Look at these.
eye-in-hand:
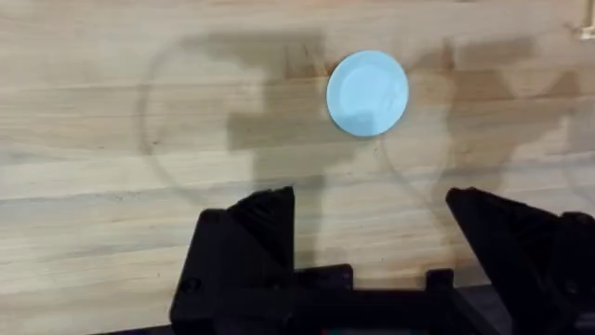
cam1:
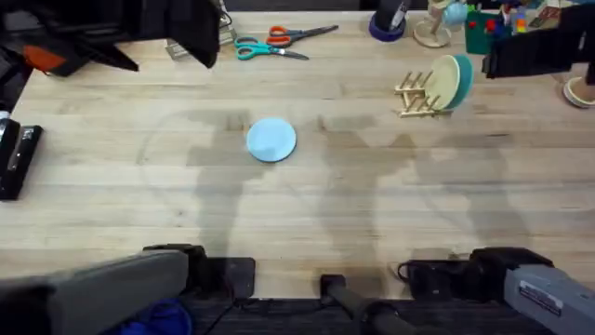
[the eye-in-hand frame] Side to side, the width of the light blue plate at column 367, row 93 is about 12 cm.
